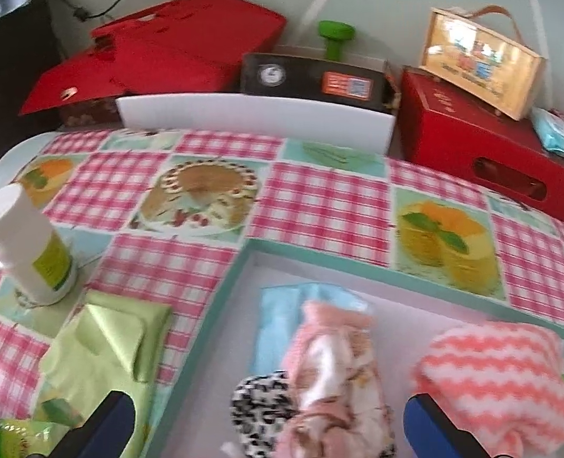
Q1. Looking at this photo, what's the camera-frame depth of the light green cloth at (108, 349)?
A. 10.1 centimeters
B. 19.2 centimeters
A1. B

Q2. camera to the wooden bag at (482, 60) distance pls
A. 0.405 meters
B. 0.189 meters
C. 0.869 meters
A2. A

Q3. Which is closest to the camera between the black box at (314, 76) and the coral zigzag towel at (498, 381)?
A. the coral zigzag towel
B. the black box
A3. A

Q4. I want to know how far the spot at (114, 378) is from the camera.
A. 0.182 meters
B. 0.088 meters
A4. A

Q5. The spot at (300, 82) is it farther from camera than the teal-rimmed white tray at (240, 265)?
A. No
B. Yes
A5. B

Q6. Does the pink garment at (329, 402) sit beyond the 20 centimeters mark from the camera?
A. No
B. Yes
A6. A

